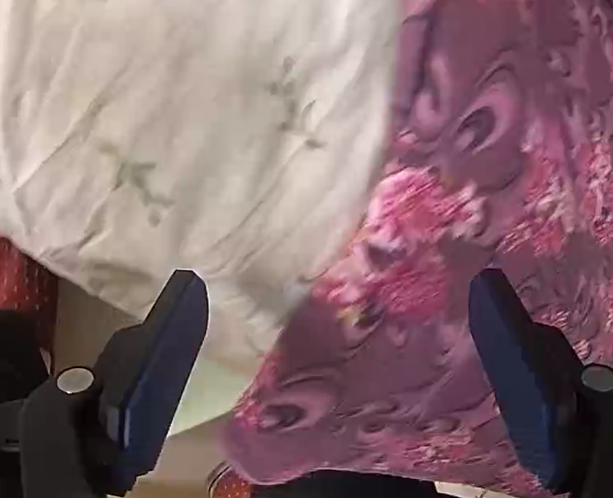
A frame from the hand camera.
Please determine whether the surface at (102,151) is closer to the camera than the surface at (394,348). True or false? True
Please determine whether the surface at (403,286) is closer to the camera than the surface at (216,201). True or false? False
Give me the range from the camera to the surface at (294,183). 12.8cm
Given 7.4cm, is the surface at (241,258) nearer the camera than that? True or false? False
